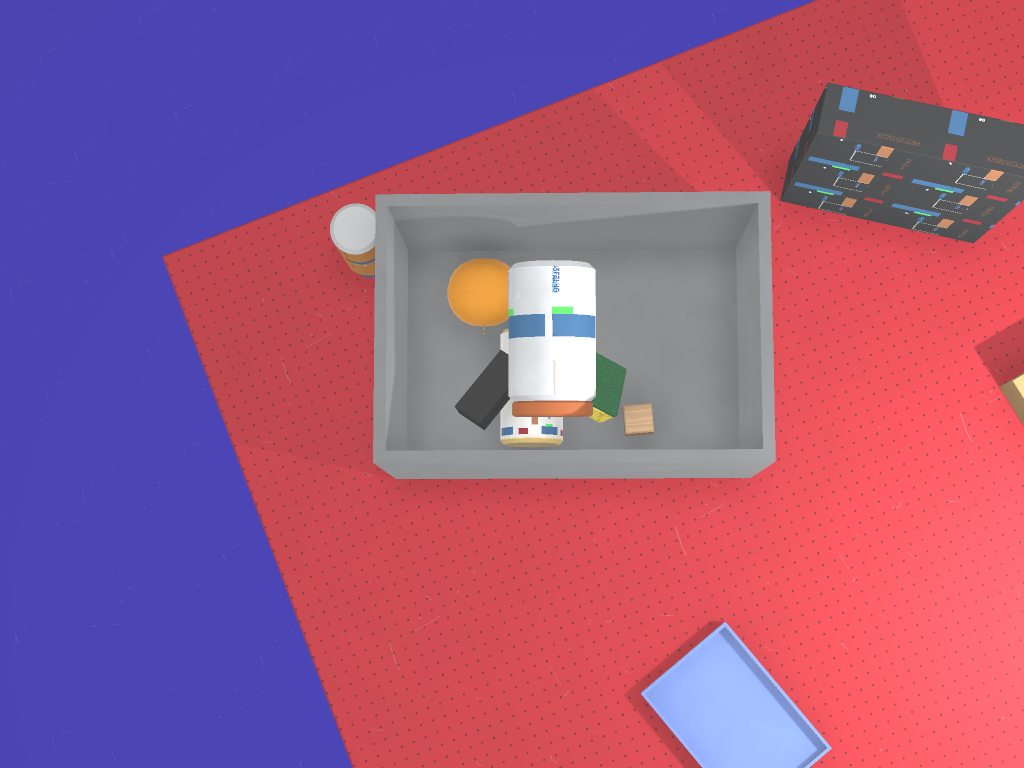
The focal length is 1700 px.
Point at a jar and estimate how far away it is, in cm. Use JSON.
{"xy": [552, 338], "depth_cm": 164.4}
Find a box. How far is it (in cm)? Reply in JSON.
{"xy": [907, 164], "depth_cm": 161.5}
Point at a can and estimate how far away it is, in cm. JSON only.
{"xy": [355, 237], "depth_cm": 172.8}
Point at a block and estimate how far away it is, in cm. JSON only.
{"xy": [487, 393], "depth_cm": 175.2}
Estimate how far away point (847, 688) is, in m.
1.788
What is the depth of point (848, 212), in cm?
183.6
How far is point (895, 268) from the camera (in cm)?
184.2
